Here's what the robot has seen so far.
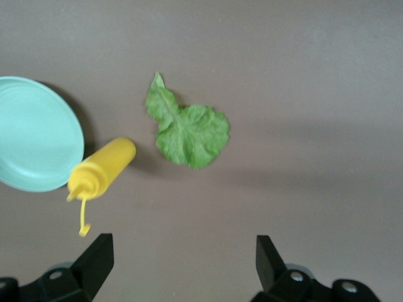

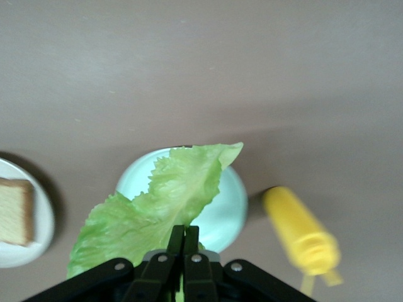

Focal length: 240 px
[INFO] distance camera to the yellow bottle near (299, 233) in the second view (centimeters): 27.3
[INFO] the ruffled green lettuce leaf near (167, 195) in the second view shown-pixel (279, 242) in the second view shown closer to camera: ruffled green lettuce leaf near (167, 195) in the second view shown
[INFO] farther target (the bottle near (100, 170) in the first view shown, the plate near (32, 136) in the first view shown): plate
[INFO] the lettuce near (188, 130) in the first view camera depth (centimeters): 40.4
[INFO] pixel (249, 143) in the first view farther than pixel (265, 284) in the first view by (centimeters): 29.8
